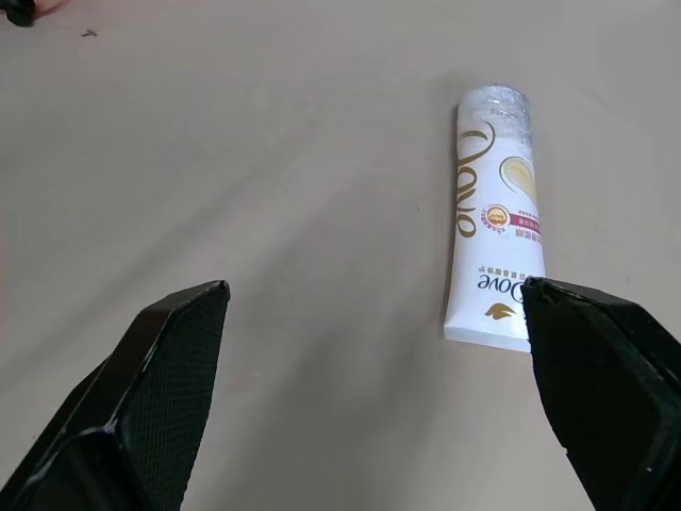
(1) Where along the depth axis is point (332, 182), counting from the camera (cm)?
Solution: 23.7 cm.
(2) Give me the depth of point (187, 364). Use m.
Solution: 0.076 m.
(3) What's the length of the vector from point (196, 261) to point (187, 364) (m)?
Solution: 0.130 m.
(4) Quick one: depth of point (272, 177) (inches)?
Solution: 9.1 in.
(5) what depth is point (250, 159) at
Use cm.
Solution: 23.6 cm.
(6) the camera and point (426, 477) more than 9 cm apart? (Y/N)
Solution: Y.
